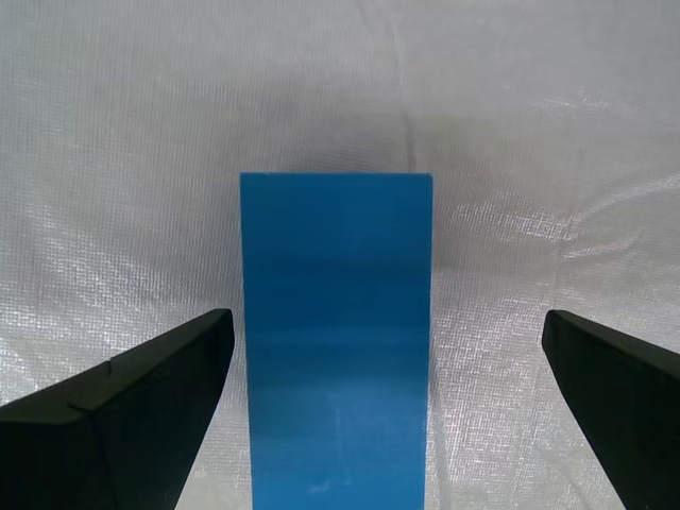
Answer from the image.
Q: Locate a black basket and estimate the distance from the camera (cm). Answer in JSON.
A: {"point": null, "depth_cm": null}
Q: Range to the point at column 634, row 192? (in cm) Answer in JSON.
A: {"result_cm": 13.6}
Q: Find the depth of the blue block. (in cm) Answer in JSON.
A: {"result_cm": 8.9}
